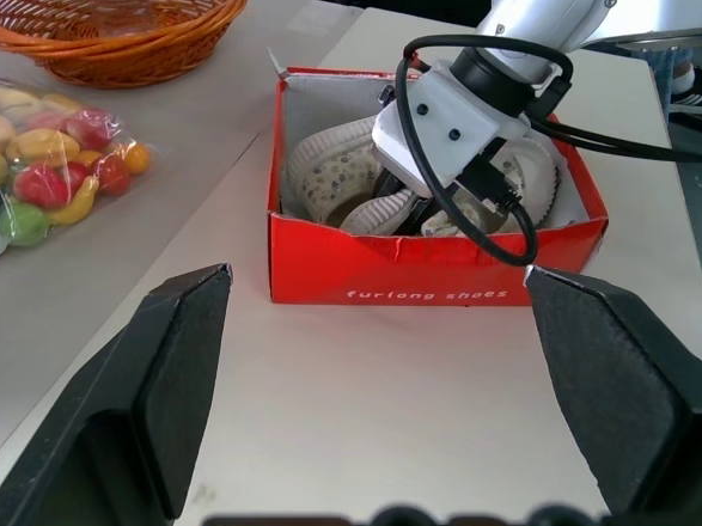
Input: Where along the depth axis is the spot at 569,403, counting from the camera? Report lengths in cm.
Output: 9 cm
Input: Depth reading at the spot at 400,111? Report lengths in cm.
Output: 22 cm
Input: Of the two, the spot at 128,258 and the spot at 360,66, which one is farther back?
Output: the spot at 360,66
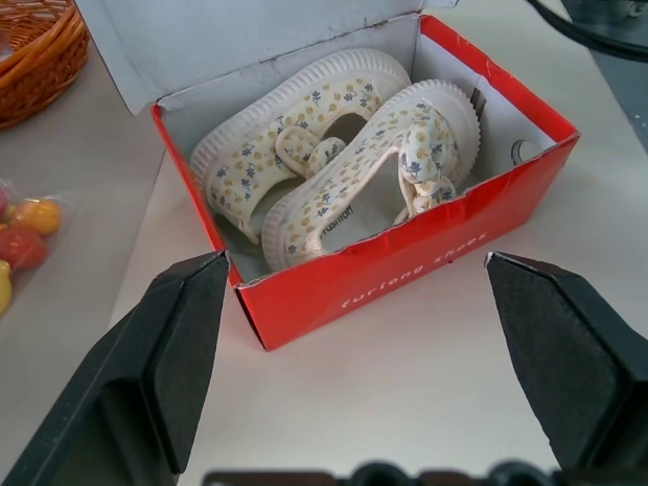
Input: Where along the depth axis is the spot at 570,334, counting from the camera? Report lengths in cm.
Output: 7 cm
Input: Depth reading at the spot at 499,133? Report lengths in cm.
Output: 26 cm
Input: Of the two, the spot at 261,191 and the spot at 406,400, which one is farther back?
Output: the spot at 261,191
